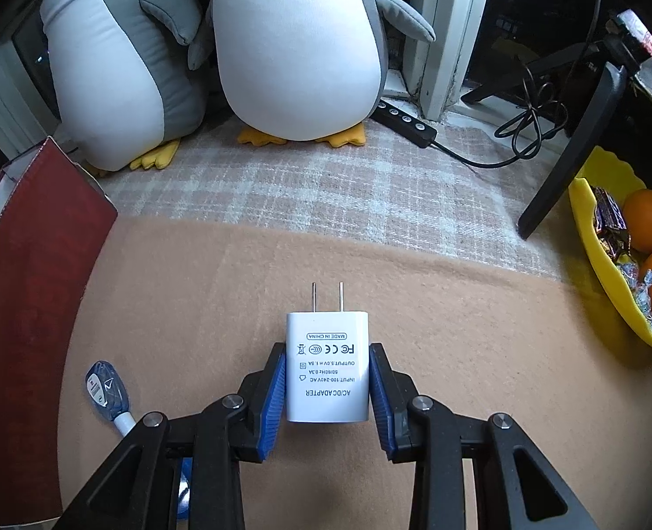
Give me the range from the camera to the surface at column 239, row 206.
It's about 18.2cm away.
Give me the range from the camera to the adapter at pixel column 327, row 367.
It's about 10.2cm away.
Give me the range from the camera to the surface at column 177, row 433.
It's about 6.0cm away.
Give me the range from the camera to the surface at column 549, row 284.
It's about 14.7cm away.
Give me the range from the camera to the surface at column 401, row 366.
It's about 13.3cm away.
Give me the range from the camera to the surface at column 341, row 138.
It's about 19.8cm away.
